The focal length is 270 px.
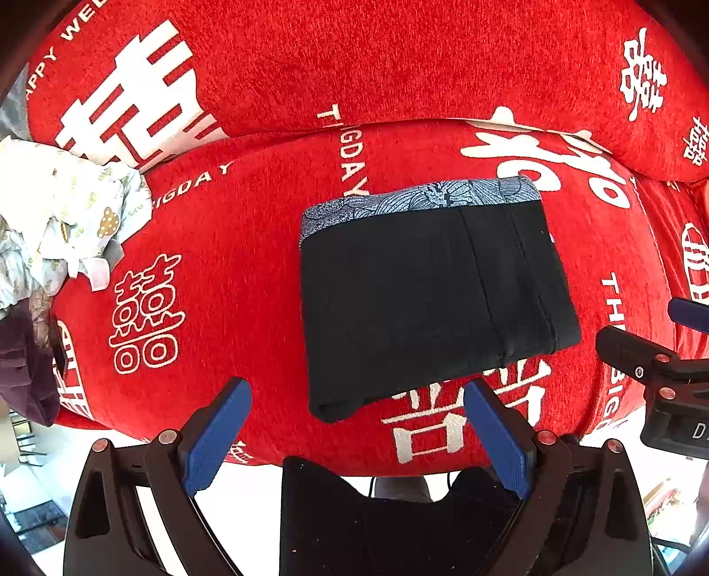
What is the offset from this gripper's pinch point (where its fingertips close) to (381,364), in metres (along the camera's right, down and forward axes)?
(0.021, 0.018, 0.093)

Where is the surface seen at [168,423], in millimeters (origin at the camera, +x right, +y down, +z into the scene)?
(-287, 185, 314)

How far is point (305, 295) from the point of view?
25.4cm

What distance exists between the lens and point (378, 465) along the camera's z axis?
29.8 cm

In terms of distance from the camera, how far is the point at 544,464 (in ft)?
0.175

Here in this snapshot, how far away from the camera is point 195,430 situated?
74 millimetres

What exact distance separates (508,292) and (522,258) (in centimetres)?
4.1

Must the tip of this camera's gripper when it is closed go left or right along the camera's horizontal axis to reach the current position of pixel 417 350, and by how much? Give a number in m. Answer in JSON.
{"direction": "right", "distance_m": 0.051}

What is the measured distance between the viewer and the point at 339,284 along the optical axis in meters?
0.245

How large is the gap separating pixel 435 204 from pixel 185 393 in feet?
1.290

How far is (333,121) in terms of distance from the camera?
1.097 ft

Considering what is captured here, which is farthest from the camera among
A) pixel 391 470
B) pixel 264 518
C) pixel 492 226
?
pixel 264 518

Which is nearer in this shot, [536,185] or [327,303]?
[327,303]

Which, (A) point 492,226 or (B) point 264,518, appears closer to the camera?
(A) point 492,226

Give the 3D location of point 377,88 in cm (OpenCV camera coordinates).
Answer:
(2.7, -28.0, 27.9)

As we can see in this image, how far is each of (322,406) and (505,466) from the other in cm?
18.6

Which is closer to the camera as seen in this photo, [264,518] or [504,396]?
[504,396]

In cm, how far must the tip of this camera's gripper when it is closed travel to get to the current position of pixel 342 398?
10.5

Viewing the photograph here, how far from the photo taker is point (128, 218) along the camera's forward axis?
34.7 cm

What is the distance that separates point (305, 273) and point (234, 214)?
19.4cm

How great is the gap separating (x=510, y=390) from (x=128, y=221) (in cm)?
64.2

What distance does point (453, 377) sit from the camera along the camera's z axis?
0.219 metres

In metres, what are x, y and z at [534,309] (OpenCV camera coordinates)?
(0.164, 0.007, 0.217)

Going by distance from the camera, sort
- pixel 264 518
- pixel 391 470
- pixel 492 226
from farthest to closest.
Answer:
pixel 264 518 → pixel 391 470 → pixel 492 226

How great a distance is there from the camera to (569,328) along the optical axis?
0.675ft

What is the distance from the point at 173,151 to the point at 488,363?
0.559m

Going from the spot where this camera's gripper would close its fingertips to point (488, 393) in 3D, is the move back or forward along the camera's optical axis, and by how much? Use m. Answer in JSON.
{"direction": "back", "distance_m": 0.037}
